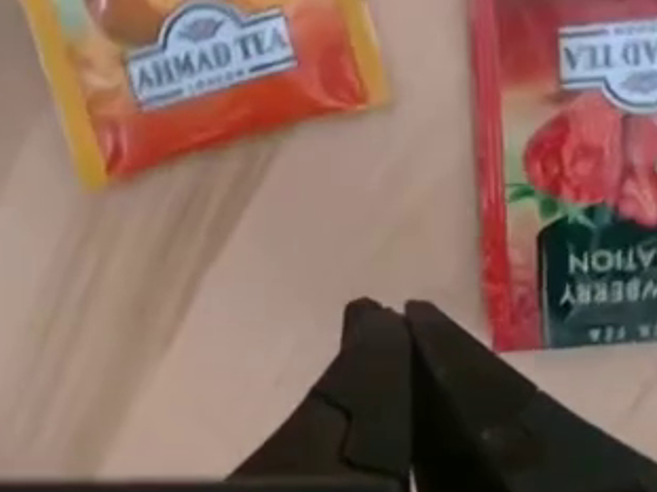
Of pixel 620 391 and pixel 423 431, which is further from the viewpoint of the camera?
pixel 620 391

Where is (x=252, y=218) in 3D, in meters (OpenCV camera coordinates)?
(-0.016, -0.006, 0.145)

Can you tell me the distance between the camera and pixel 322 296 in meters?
0.147

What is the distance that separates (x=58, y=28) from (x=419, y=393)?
103 millimetres

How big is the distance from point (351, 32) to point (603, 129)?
5.4 centimetres

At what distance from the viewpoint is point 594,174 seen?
0.139 meters

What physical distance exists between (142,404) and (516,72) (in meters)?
0.106

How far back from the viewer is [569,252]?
0.142 m

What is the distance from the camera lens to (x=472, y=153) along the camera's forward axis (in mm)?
141

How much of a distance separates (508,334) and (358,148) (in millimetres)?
50

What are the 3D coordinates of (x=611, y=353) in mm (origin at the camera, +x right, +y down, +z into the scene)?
(61, 23, 149)

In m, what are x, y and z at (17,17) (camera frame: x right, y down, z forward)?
(-0.064, -0.047, 0.139)

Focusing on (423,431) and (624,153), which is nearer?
(423,431)

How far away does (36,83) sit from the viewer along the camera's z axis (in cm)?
14.1

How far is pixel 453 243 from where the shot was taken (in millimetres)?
144

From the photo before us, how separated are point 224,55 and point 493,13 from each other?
0.177 feet

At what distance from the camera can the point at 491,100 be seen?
138 mm

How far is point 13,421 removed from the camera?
0.505 ft

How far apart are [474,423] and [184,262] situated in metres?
0.092

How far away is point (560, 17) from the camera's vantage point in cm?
13.5

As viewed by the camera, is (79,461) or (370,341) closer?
(370,341)
